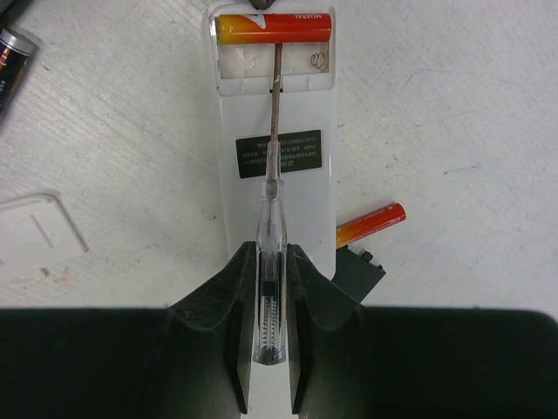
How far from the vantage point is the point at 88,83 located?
0.137m

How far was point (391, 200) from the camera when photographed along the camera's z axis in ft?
0.624

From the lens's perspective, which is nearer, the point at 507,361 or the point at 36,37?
the point at 507,361

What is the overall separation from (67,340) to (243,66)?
0.129 metres

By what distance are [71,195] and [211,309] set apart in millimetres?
111

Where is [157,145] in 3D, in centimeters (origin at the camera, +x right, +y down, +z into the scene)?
(-5.3, -2.8, 15.2)

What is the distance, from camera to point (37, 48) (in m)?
0.129

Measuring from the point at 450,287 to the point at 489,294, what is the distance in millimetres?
36

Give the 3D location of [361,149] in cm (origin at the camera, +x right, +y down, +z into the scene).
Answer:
(4.3, -3.0, 17.4)

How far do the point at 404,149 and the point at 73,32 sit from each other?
15.7cm

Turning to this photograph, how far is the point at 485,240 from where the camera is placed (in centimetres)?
21.7

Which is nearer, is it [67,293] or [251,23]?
[251,23]

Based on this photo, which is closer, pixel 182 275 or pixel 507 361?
pixel 507 361

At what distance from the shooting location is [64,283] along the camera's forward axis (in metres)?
0.167

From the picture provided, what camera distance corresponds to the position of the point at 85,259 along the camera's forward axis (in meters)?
0.165

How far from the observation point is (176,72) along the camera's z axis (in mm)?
142

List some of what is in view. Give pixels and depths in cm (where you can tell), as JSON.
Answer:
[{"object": "white remote", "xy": [300, 188], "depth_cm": 15.6}, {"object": "dark cylinder", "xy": [10, 54]}, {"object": "white cover plate", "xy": [36, 231], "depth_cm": 15.4}, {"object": "flat black rectangle", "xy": [359, 269], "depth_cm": 19.6}, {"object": "clear-handled screwdriver", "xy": [269, 201]}]

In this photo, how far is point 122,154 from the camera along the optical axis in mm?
150
